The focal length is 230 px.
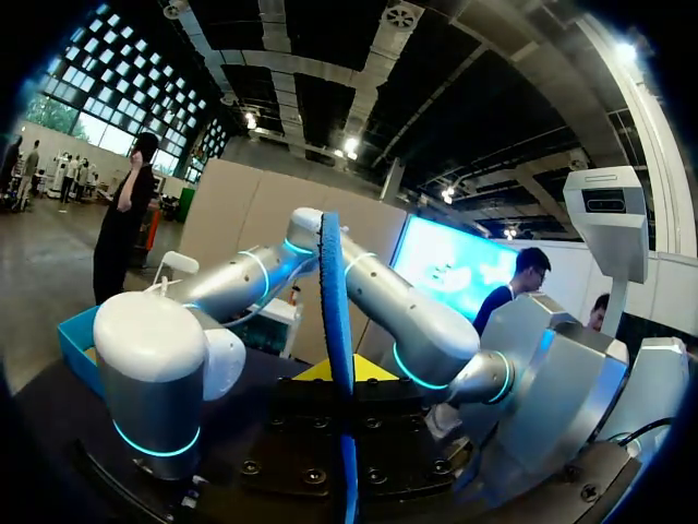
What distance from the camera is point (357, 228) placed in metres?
2.174

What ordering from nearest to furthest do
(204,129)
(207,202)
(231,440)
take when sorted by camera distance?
(231,440)
(207,202)
(204,129)

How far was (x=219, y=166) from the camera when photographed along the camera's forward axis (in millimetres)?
2137

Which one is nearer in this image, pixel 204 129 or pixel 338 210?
pixel 338 210

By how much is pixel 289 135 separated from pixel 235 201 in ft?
17.791

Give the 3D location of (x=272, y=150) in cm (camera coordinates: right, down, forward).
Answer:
(-242.1, -377.7, 647.3)

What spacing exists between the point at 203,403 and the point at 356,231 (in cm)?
189.5

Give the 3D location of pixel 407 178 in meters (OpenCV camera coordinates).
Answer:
(1.856, -2.745, 6.594)

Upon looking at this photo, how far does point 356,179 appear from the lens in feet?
21.576

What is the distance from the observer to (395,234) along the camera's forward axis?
2154mm

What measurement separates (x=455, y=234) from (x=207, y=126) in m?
8.423

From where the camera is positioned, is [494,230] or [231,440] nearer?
[231,440]

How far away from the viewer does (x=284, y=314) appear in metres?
1.750

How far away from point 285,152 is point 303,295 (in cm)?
602.7

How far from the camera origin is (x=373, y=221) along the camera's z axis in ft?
7.082

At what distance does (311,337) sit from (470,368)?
201.0cm

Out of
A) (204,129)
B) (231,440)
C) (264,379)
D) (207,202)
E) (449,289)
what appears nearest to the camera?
(231,440)

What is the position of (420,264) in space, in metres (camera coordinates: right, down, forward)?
(0.614, -0.022, 1.871)

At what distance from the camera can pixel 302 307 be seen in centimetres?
207.5

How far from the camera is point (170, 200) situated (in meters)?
5.085

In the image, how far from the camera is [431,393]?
32.5 cm

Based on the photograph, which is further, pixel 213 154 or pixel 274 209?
pixel 213 154

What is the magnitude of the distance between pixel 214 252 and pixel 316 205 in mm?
1211
